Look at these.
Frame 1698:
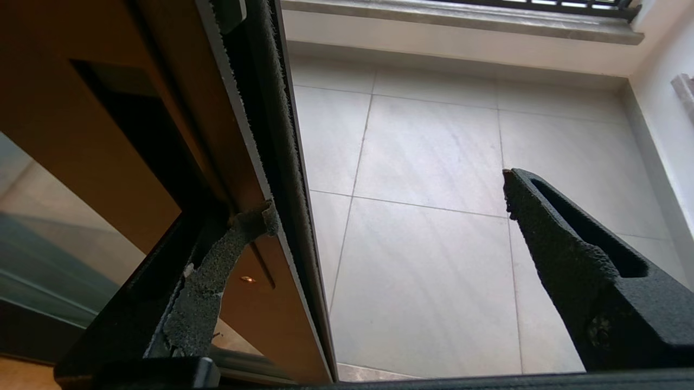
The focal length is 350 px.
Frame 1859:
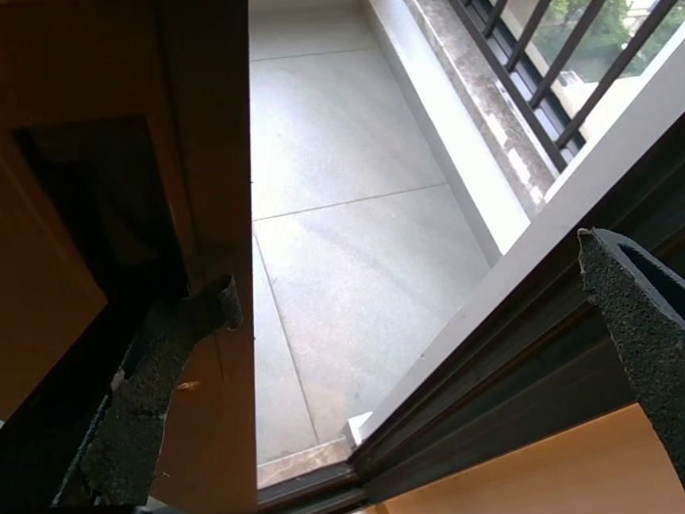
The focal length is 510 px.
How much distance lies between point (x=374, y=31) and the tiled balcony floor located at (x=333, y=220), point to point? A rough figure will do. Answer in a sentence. The 3D distance between point (x=374, y=31) and the tiled balcony floor located at (x=333, y=220) comes to 78 cm.
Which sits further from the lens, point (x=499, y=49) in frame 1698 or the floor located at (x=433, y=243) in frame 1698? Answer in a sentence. From the camera's viewpoint, the farther of the floor located at (x=433, y=243) in frame 1698 and point (x=499, y=49) in frame 1698 is point (x=499, y=49) in frame 1698.
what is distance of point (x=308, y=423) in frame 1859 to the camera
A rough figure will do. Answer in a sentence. Relative to the camera, point (x=308, y=423) in frame 1859 sits at a depth of 117 cm.
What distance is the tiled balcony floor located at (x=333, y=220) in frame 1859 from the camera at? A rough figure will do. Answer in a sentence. The tiled balcony floor located at (x=333, y=220) in frame 1859 sits 142 cm from the camera.
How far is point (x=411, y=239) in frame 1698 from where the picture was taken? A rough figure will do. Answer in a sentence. Relative to the camera, point (x=411, y=239) in frame 1698 sits at a depth of 128 cm.
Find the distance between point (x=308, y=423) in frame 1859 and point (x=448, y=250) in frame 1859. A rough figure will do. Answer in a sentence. distance from point (x=308, y=423) in frame 1859 to point (x=448, y=250) in frame 1859 is roughly 62 cm
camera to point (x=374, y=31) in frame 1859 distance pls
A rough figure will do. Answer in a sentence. The range from the camera to point (x=374, y=31) in frame 1859 is 177 cm.
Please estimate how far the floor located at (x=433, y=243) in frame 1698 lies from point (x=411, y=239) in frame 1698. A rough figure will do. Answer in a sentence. The distance from the floor located at (x=433, y=243) in frame 1698 to point (x=411, y=239) in frame 1698 is 8 cm.
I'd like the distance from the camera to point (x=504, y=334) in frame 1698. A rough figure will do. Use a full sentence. The distance between the camera and point (x=504, y=334) in frame 1698 comes out to 112 cm.
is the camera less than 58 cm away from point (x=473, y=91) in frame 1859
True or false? False
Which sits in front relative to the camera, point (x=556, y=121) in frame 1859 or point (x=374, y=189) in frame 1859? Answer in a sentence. Of point (x=556, y=121) in frame 1859 and point (x=374, y=189) in frame 1859, the shallower in depth is point (x=556, y=121) in frame 1859.
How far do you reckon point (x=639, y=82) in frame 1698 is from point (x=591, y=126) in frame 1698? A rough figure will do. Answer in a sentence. The distance of point (x=639, y=82) in frame 1698 from point (x=591, y=126) in frame 1698 is about 30 cm.
